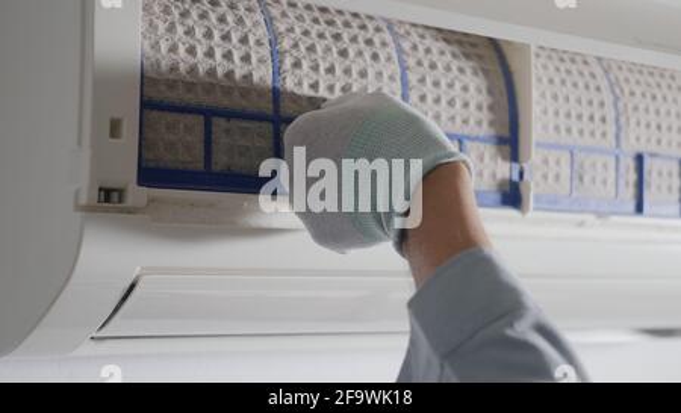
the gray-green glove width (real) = 11.8 cm
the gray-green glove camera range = 94.9 cm
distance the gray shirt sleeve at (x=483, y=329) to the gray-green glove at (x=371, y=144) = 16.2 cm
